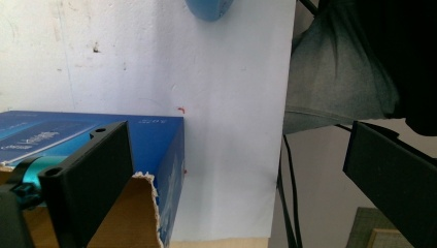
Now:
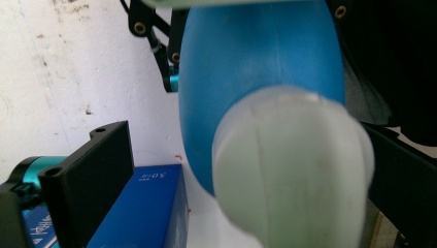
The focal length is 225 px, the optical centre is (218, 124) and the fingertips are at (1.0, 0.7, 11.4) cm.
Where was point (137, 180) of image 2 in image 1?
[136, 122]
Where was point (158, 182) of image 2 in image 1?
[158, 126]
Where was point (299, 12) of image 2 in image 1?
out of view
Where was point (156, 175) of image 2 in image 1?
[156, 120]
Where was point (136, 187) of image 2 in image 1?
[135, 126]
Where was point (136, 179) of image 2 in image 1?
[135, 121]
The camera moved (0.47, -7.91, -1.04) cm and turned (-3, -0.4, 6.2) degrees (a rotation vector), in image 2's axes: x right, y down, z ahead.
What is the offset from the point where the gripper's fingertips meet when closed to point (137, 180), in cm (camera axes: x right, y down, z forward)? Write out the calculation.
Match in image 1: (136, 122)
Lens distortion: small
With the camera's turn undone = (136, 122) rotated by (3, 0.4, -6.2) degrees = (137, 119)
Disparity in y = 119 − 180 = -61 px
Pixels from centre = 119 − 124 = -5 px
Depth = (focal length × move down − pixels from centre × move ahead) / disparity = (225 × (-7.91) − (-5) × (-1.04)) / (-61) = (-1779.75 − 5.2) / (-61) = -1784.95 / (-61) = 29.3 cm
Right of the camera ≈ -10.7 cm
Down from the camera ≈ 7.3 cm
From the fingertips = (right, down, depth) − fingertips = (-10.7, 7.3, 29.3) − (1.0, 0.7, 11.4) = (-11.7, 6.6, 17.9) cm
Would the fingertips close on that exact spot? no
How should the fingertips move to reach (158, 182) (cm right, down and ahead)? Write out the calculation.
Match in image 1: (158, 126)
Lens distortion: small
With the camera's turn undone = (158, 126) rotated by (3, 0.4, -6.2) degrees = (160, 121)
Disparity in y = 121 − 182 = -61 px
Pixels from centre = 121 − 124 = -3 px
Depth = (focal length × move down − pixels from centre × move ahead) / disparity = (225 × (-7.91) − (-3) × (-1.04)) / (-61) = (-1779.75 − 3.12) / (-61) = -1782.87 / (-61) = 29.2 cm
Right of the camera = (x − centre x) × depth / focal length = (158 − 218) × 29.2 / 225 = -7.8 cm
Down from the camera = (y − centre y) × depth / focal length = (182 − 124) × 29.2 / 225 = 7.5 cm
From the fingertips = (right, down, depth) − fingertips = (-7.8, 7.5, 29.2) − (1.0, 0.7, 11.4) = (-8.8, 6.8, 17.8) cm
Would the fingertips close on that exact spot? no
